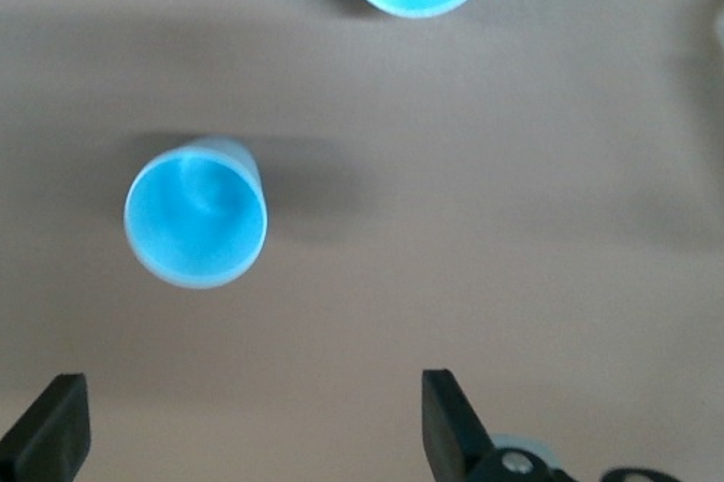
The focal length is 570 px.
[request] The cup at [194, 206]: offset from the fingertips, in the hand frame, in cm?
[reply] Left 5.6 cm, up 0.9 cm, forward 23.1 cm.
